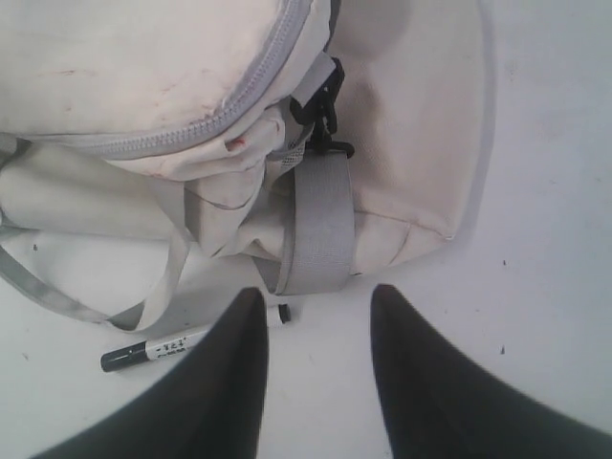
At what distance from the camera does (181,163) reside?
0.851 ft

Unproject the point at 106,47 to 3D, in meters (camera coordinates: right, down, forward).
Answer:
(-0.124, -0.101, 0.298)

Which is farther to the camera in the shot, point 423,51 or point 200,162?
point 423,51

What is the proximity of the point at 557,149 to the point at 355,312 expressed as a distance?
19.0cm

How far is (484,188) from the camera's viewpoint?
0.347 m

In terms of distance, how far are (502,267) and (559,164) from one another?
0.090 m

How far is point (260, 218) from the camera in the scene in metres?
0.312

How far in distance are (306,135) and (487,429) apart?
0.889ft

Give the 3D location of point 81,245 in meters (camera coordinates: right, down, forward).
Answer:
(-0.174, 0.028, 0.371)

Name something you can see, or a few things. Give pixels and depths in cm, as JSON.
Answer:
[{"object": "black buckle", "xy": [319, 114], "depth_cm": 31.9}, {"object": "marker", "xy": [152, 350], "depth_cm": 34.0}, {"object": "grey webbing strap", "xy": [319, 221], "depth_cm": 30.2}]

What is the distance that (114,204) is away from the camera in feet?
1.069

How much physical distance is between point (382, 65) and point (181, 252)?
0.666ft

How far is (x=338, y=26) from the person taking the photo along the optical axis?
348 millimetres

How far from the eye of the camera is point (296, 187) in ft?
1.046

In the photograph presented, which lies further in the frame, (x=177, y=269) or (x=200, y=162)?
(x=177, y=269)

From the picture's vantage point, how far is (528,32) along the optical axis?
392 millimetres

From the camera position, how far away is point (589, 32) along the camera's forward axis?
382mm
